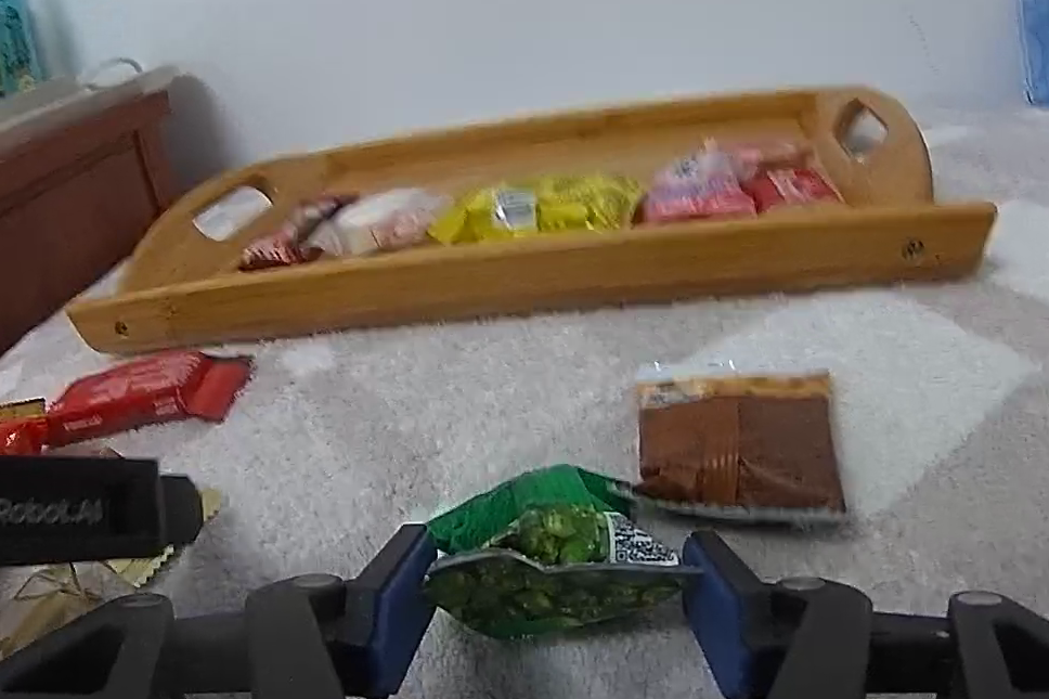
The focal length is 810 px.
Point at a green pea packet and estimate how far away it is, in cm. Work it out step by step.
Position in the image: (541, 555)
Endpoints: (533, 472), (571, 628)
Size in pixels = √((571 - 533)² + (628 - 472)²) = 161 px
Real size ≈ 3.0 cm
Distance from the camera = focal length × real size / size in pixels = 810 × 3.0 / 161 = 15.1 cm
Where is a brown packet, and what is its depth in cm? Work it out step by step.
Position in the image: (727, 447)
Endpoints: (640, 450), (835, 447)
Size in pixels = √((835 - 640)² + (450 - 447)²) = 195 px
Real size ≈ 4.8 cm
Distance from the camera = focal length × real size / size in pixels = 810 × 4.8 / 195 = 19.9 cm
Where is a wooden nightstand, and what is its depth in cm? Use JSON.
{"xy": [4, 242], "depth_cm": 48.3}
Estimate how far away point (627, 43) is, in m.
0.692
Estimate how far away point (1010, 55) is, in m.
0.643
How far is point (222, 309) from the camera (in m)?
0.309
